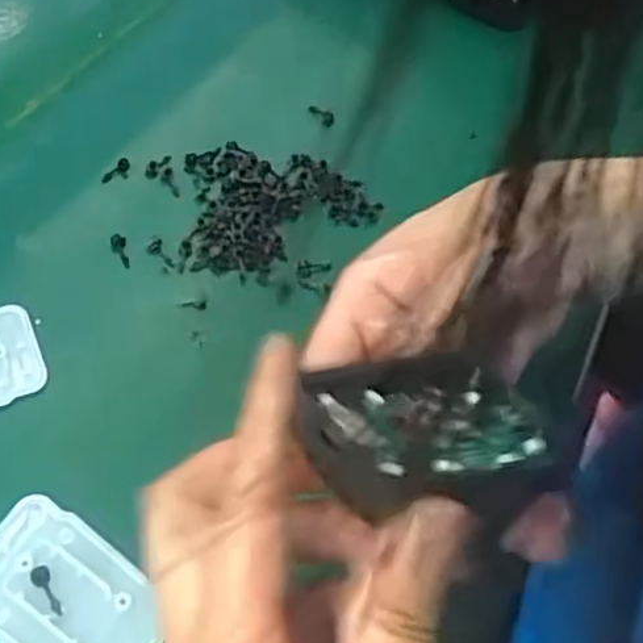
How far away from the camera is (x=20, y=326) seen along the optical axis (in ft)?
1.102

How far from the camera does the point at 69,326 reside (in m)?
0.344

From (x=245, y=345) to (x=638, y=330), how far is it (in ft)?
0.512

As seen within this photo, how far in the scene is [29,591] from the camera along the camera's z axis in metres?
0.285

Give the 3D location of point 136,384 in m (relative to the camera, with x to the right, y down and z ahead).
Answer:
(-0.081, 0.026, 0.342)

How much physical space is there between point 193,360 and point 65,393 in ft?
0.188

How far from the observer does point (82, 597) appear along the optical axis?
0.948 feet

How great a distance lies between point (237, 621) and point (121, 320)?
0.198 metres

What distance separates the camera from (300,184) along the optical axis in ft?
1.361

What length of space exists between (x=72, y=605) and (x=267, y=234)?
0.602 ft

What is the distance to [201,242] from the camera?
0.379 m

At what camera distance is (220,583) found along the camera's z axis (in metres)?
0.185

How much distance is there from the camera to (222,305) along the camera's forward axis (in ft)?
1.210

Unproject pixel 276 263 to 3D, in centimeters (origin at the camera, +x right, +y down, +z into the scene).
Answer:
(-2.3, -2.9, 38.5)

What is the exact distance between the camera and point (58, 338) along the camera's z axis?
33.9 centimetres

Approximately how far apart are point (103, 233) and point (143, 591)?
0.524ft

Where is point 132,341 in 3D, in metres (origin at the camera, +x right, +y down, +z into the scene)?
(-0.085, 0.008, 0.349)

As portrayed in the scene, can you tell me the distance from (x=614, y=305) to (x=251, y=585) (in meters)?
0.180
